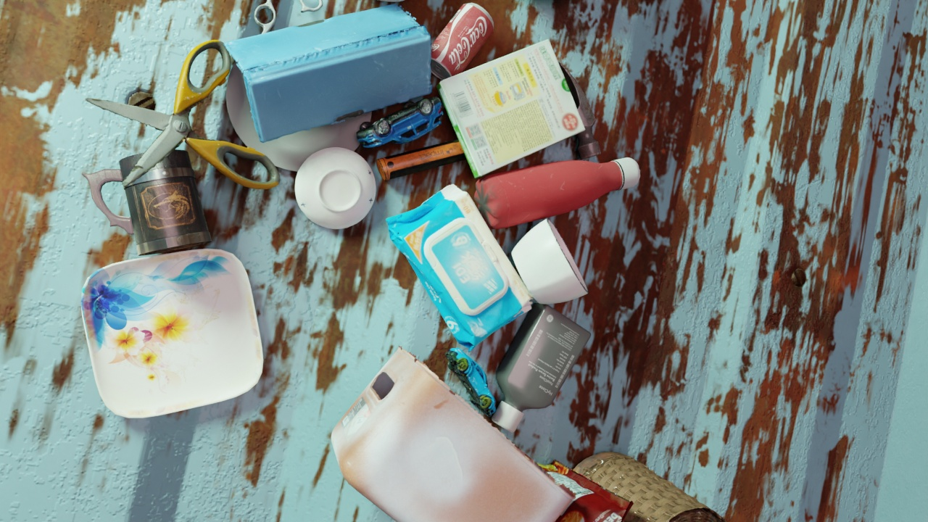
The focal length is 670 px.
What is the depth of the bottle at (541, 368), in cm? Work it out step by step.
Edge pixels: (564, 316), (501, 428)
Actual size ≈ 17.9 cm
Size in pixels = √((564 - 501)² + (428 - 316)²) = 129 px
Distance from the camera = focal length × actual size / size in pixels = 670 × 17.9 / 129 = 93.0 cm
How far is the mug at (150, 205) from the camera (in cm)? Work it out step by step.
Edge pixels: (95, 203), (195, 177)
Actual size ≈ 11.8 cm
Size in pixels = √((195 - 95)² + (203 - 177)²) = 103 px
Distance from the camera = focal length × actual size / size in pixels = 670 × 11.8 / 103 = 76.8 cm
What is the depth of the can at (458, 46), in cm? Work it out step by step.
Edge pixels: (483, 7), (434, 76)
Actual size ≈ 11.1 cm
Size in pixels = √((483 - 434)² + (76 - 7)²) = 85 px
Distance from the camera = focal length × actual size / size in pixels = 670 × 11.1 / 85 = 87.5 cm
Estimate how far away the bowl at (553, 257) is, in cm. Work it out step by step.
Edge pixels: (532, 227), (571, 300)
Actual size ≈ 11.1 cm
Size in pixels = √((571 - 532)² + (300 - 227)²) = 83 px
Distance from the camera = focal length × actual size / size in pixels = 670 × 11.1 / 83 = 89.6 cm
